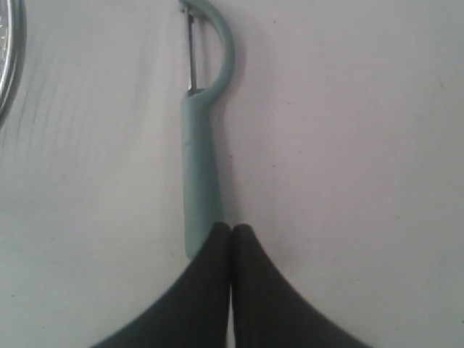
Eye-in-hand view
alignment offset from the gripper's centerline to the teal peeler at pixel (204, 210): Left 13 mm / down 24 mm.
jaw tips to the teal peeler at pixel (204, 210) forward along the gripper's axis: 74 mm.
